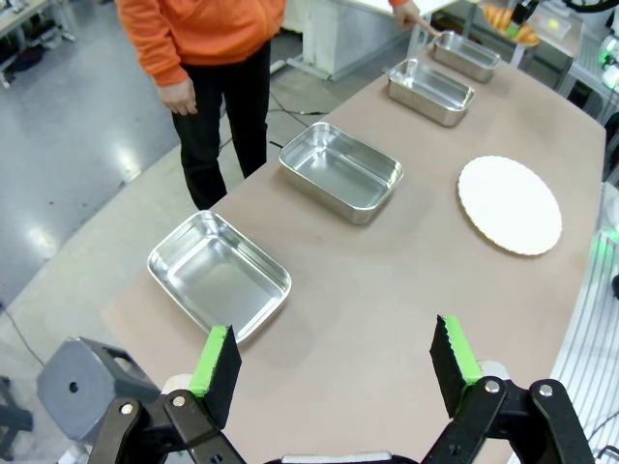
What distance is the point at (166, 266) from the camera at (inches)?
~19.0 inches
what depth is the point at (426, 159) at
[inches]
~25.0 inches
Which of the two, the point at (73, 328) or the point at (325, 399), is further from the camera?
the point at (73, 328)
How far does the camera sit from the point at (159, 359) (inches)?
~17.0 inches
